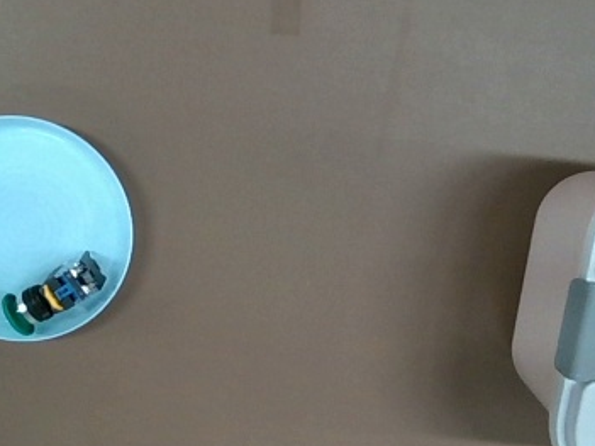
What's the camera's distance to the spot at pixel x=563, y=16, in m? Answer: Estimated at 0.55 m.
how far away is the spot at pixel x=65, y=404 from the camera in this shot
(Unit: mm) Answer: Its depth is about 558 mm.
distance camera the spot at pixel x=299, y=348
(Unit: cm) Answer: 57 cm, roughly.
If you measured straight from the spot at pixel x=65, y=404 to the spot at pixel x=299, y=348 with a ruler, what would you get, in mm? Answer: Close to 211 mm.
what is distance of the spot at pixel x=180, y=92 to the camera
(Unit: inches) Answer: I'd estimate 21 in.
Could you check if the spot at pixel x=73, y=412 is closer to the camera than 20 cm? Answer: no
